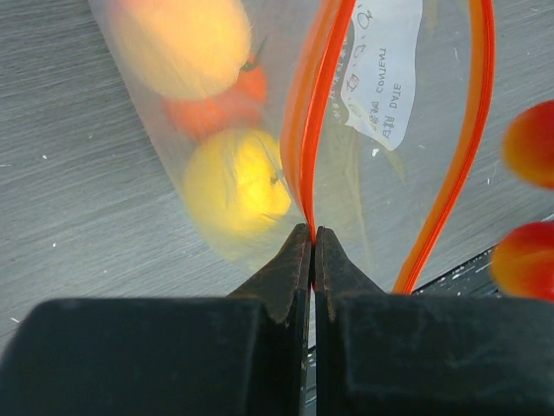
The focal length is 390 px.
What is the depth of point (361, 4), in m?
0.394
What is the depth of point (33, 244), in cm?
31.5
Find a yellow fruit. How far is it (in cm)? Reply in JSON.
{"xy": [176, 14], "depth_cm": 32.2}
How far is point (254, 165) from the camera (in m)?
0.373
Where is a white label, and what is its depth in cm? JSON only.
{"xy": [376, 80], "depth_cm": 41.7}
